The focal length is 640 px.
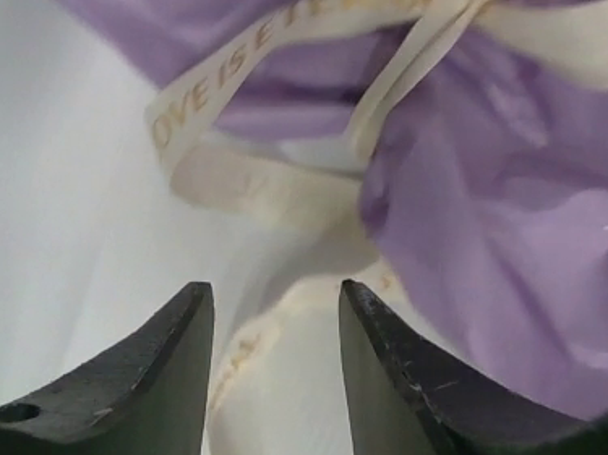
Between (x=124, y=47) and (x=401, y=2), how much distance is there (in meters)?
0.090

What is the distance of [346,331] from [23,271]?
0.232 metres

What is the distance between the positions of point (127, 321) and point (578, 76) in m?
0.212

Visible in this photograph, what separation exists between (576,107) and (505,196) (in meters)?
0.031

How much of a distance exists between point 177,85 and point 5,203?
0.162m

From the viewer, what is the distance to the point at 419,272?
18.6 cm

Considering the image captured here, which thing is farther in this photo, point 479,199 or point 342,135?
point 342,135

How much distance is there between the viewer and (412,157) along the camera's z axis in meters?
0.183

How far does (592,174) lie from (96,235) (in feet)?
0.710

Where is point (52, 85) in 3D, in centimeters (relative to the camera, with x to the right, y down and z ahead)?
(-12.5, -7.2, 30.8)

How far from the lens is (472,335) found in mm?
172

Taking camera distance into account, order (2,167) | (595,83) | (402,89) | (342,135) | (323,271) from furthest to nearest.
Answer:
(2,167), (323,271), (342,135), (402,89), (595,83)

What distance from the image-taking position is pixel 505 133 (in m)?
0.183

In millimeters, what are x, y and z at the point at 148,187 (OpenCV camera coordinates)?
(-72, -19, 288)

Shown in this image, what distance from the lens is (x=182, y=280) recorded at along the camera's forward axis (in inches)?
11.04

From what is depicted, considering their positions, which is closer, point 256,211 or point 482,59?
point 482,59

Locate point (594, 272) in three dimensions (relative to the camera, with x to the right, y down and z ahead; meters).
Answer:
(0.078, 0.012, 0.173)

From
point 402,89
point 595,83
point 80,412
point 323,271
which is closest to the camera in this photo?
point 80,412

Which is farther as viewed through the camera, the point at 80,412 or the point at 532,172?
the point at 532,172

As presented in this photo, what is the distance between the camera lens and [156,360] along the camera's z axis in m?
0.095

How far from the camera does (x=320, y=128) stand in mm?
215

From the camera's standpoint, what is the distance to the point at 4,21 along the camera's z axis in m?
0.319

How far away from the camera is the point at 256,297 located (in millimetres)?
269
